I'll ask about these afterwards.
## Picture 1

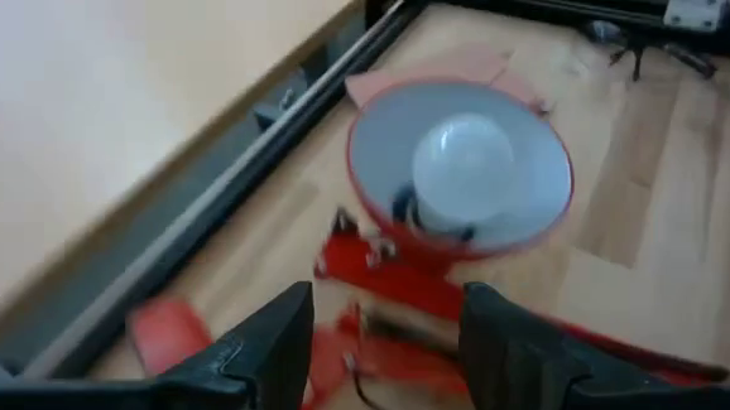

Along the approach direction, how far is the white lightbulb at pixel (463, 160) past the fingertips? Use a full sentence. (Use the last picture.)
Along where the gripper points, the separation between its tips and the white lightbulb at pixel (463, 160) is 11.8 cm.
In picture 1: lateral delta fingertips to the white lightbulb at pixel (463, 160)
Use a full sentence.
I need to move sideways to line up with the white lightbulb at pixel (463, 160), and the move is 4.9 cm right.
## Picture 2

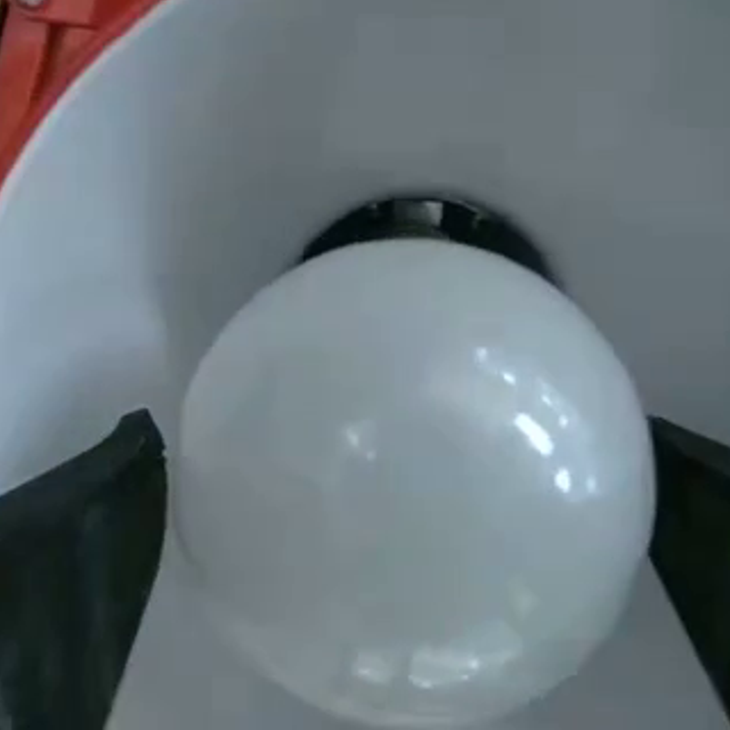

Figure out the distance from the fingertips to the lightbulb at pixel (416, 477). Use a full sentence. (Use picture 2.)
The lightbulb at pixel (416, 477) sits 2.7 cm from the gripper's fingertips.
